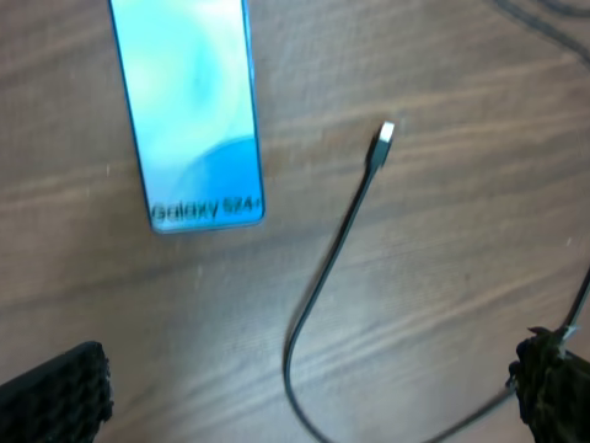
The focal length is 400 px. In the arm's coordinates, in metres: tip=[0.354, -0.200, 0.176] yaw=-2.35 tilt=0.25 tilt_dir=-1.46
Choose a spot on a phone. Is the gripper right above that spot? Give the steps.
Phone: at (182, 37)
Spot straight below the gripper: (257, 204)
Error right in the picture ≈ -0.041 m
Error up in the picture ≈ 0.100 m
Picture right, in the arm's axes = (cos(yaw), sin(yaw)) = (cos(-2.35), sin(-2.35)) = (-0.703, -0.711)
Picture up, in the arm's axes = (-sin(yaw), cos(yaw)) = (0.711, -0.703)
Move = error right * picture right + error up * picture up = -0.041 * (-0.703, -0.711) + 0.100 * (0.711, -0.703) = (0.100, -0.041) m
Goal = tip + move = (0.354, -0.200) + (0.100, -0.041) = (0.454, -0.241) m
Length of the move = sqrt(0.100^2 + (-0.041)^2) = 0.108 m
Lined up (within 0.02 m)? 0.108 >= 0.02, so no
